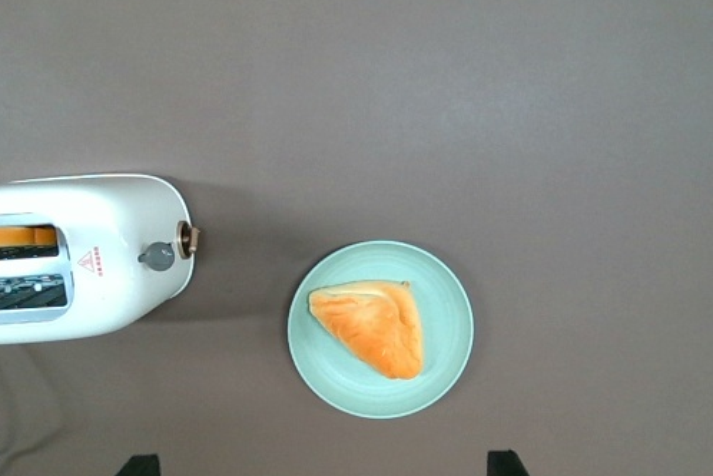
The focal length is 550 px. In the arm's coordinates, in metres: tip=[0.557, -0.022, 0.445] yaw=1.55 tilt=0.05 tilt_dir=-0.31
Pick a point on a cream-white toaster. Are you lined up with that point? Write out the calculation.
Cream-white toaster: pixel (37, 278)
Spot straight below the gripper: (363, 232)
Offset right in the image: about -0.269 m
Offset up in the image: about -0.014 m
Image right, in the arm's axes = (cos(yaw), sin(yaw)) = (cos(1.55), sin(1.55)) = (0.021, 1.000)
Image up, in the arm's axes = (-sin(yaw), cos(yaw)) = (-1.000, 0.021)
Move = offset right * image right + offset up * image up = -0.269 * (0.021, 1.000) + (-0.014) * (-1.000, 0.021) = (0.008, -0.269) m
Target = tip + move = (0.557, -0.022) + (0.008, -0.269) = (0.565, -0.291) m
Length of the move = sqrt(0.008^2 + (-0.269)^2) = 0.269 m
Lined up (within 0.02 m)? 0.269 >= 0.02, so no
